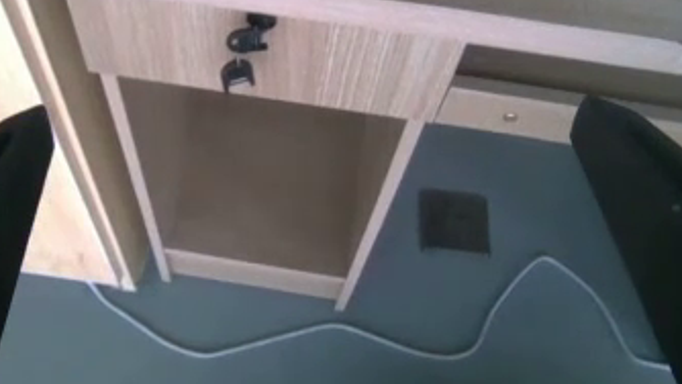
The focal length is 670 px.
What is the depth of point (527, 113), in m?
0.517
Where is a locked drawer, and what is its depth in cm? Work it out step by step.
Location: (331, 66)
Opposite edges: (79, 29), (447, 82)
Apparent span = √((447 − 79)² + (82 − 29)²) = 372 px
Real span ≈ 28.0 cm
Depth = focal length × real span ÷ apparent span = 670 × 28.0 ÷ 372 = 50.4 cm
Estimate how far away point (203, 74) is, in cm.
53.0
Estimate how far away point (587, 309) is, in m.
1.044
